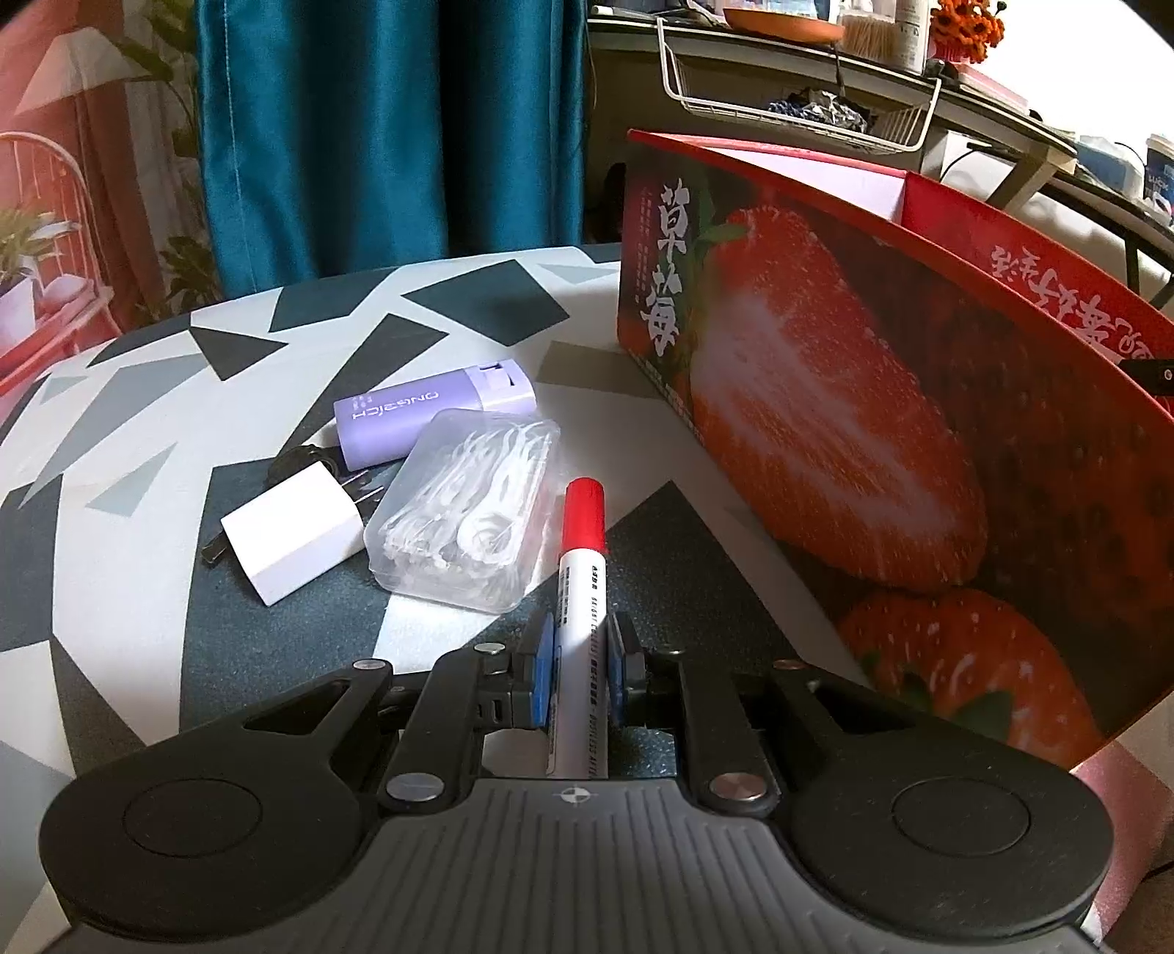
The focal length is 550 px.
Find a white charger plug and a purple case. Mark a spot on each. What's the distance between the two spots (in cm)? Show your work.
White charger plug: pixel (294, 533), depth: about 17.2 cm
Purple case: pixel (424, 412), depth: about 22.8 cm
Gap across the image: about 5.8 cm
Depth gap = 22.8 - 17.2 = 5.6 cm
Total distance = sqrt(gap across the image^2 + depth gap^2) = sqrt(5.8^2 + 5.6^2) = 8.1 cm
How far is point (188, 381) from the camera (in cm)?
29.3
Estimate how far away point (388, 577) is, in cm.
17.3
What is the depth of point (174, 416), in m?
0.262
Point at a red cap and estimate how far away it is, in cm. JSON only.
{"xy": [585, 516], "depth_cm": 18.2}
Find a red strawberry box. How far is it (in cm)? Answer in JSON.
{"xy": [844, 412], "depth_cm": 15.1}
